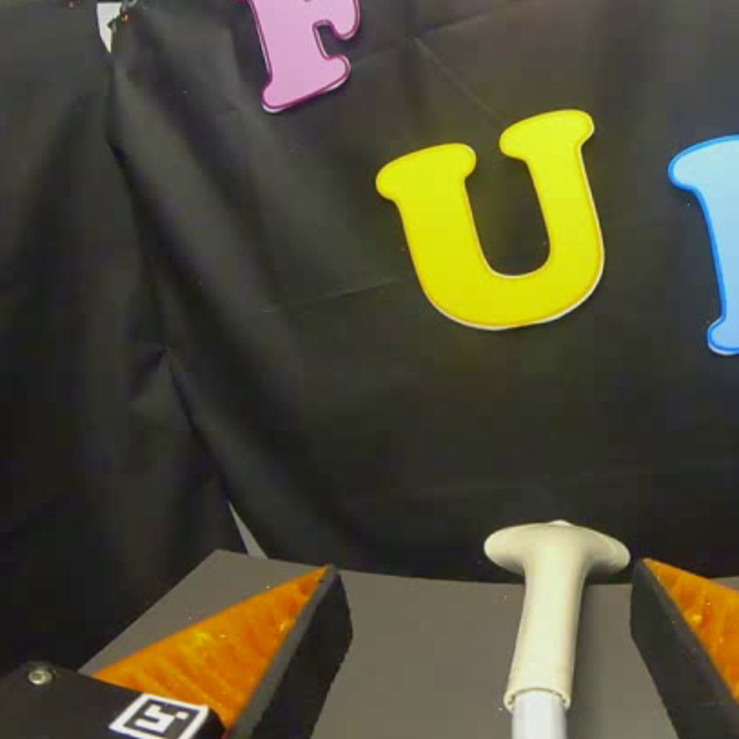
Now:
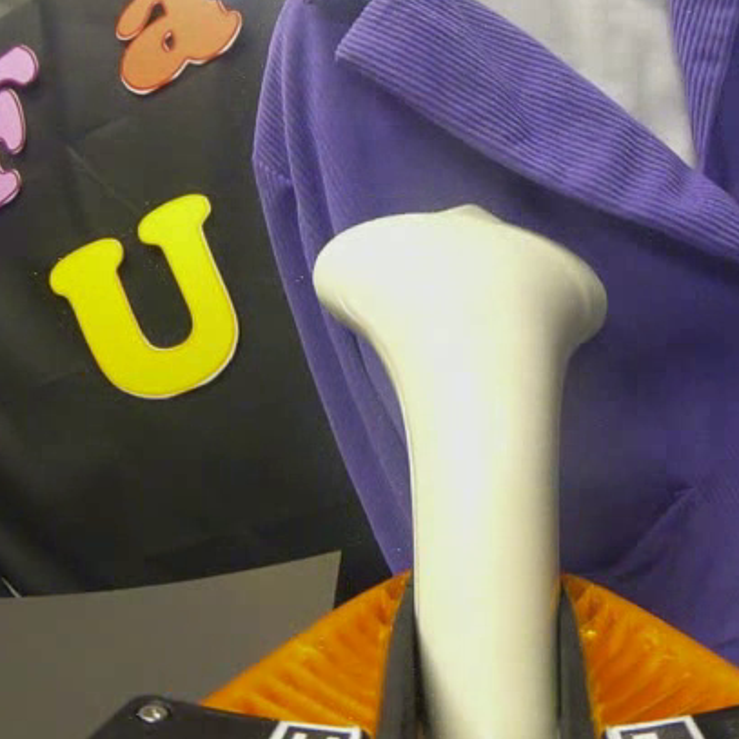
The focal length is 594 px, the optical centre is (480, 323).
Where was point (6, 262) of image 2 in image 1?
[321, 154]
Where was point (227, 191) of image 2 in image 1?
[615, 113]
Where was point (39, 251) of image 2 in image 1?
[365, 147]
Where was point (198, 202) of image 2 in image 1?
[579, 120]
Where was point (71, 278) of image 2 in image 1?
[404, 181]
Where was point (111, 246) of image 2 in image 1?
[461, 152]
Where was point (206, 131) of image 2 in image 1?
[591, 44]
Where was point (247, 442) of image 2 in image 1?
[579, 391]
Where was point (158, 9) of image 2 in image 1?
out of view
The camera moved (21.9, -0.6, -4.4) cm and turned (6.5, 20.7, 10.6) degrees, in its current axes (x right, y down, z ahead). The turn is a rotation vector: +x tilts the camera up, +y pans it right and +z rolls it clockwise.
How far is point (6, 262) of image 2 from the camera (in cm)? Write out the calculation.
Match in image 1: (321, 154)
Lens distortion: too large to triangulate
Depth by eye ≈ 71.4 cm
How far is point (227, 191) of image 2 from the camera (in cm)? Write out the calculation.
Match in image 1: (615, 113)
Lens distortion: too large to triangulate
Depth by eye ≈ 77.5 cm
